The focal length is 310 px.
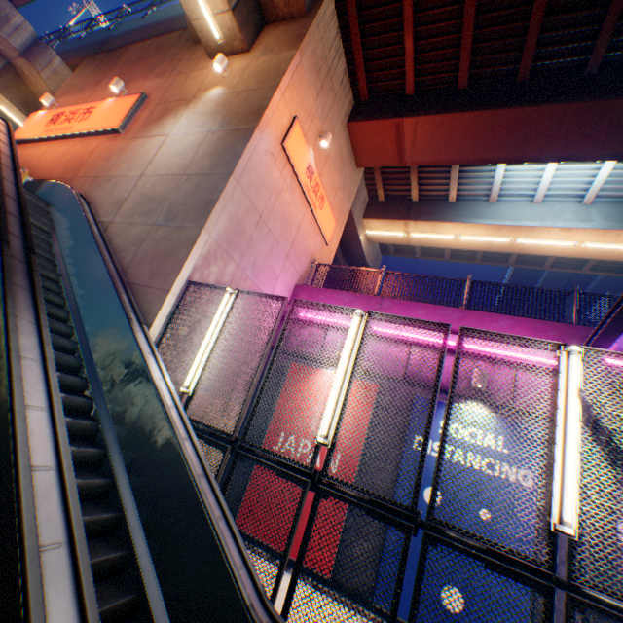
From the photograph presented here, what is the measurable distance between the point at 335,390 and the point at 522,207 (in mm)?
14713

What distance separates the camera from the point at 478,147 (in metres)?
11.2

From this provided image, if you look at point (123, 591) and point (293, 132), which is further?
point (293, 132)

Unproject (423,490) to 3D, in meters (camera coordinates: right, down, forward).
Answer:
(2.45, 3.89, 6.79)

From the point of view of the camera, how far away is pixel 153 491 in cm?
382

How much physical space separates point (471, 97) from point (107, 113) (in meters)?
12.2

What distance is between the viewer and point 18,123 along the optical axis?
642 inches

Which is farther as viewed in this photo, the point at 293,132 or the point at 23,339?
the point at 293,132

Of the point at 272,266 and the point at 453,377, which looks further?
the point at 272,266

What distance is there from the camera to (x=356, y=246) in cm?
1784

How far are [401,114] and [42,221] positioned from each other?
11.5m

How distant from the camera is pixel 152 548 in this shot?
11.6 ft

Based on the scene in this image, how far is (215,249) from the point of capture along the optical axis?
6.86m

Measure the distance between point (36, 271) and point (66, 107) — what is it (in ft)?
40.7

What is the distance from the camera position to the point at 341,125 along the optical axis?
11.6 metres

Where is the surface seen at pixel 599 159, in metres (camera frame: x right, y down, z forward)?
(9.48, -5.02, 10.27)

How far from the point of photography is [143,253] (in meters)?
6.76

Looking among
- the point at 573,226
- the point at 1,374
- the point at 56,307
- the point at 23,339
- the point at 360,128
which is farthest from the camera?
the point at 573,226

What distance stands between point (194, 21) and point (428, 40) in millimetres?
7344

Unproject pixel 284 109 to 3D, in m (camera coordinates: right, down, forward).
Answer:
(-0.71, -5.39, 8.30)

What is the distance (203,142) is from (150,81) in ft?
18.0

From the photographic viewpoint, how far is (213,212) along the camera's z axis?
6633 millimetres

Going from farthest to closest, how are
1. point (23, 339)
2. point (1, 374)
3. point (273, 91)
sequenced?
point (273, 91) > point (23, 339) > point (1, 374)
